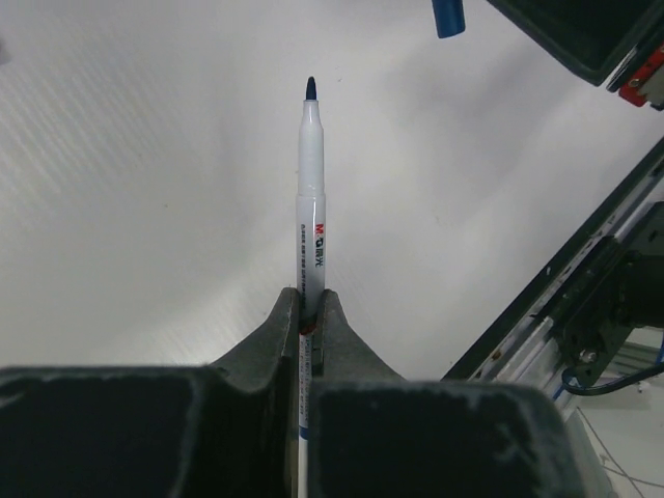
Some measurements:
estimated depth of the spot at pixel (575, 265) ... 352 mm
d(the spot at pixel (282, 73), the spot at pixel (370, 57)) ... 61 mm
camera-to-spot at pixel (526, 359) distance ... 324 mm
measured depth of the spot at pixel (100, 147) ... 184 mm
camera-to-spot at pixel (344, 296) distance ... 246 mm
